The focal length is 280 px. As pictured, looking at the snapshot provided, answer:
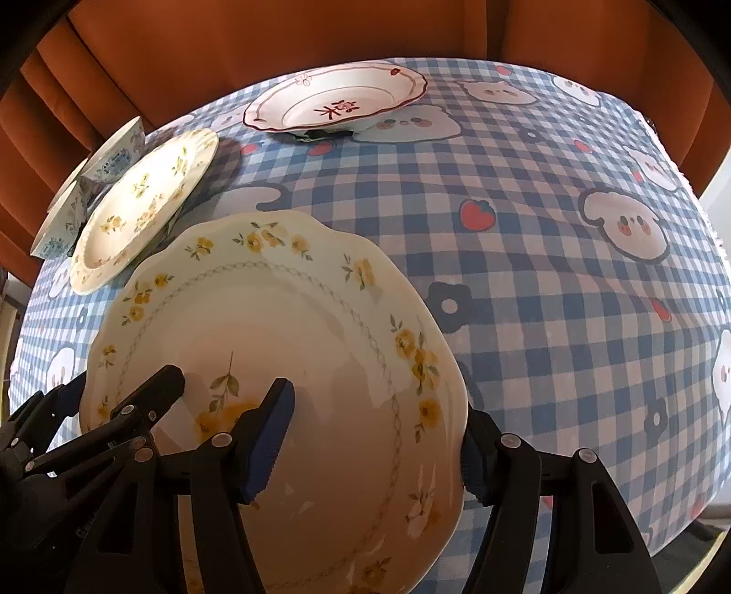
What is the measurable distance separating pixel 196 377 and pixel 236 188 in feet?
0.511

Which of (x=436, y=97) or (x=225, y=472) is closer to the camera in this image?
(x=225, y=472)

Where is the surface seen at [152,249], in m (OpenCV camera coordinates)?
(-0.169, -0.052, 0.174)

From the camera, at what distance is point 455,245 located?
15.0 cm

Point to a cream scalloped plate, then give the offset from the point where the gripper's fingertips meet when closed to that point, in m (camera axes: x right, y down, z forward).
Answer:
[274, 320], offset (-0.045, -0.033, 0.004)

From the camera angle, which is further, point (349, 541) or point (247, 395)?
point (247, 395)

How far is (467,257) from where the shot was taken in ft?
0.479

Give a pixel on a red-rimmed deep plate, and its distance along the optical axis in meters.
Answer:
(334, 98), 0.236 meters

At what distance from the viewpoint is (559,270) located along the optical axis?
13.5 cm

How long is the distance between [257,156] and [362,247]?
18.3 cm

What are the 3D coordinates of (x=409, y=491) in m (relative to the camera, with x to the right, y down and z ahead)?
(0.016, 0.064, 0.086)

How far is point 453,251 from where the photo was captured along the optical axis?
14.9 cm

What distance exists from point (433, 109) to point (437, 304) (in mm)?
215

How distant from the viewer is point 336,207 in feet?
0.566

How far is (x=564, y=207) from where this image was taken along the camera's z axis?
15.3cm

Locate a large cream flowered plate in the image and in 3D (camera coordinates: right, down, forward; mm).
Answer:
(142, 206), at (-236, -114, 214)

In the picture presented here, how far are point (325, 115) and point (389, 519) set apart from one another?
0.999 ft

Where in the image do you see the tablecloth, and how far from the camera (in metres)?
[571, 297], 0.128 metres

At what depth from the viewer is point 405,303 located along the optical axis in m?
0.104

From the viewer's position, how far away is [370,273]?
0.367 feet

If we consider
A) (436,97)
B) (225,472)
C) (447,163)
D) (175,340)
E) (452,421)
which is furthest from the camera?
(436,97)
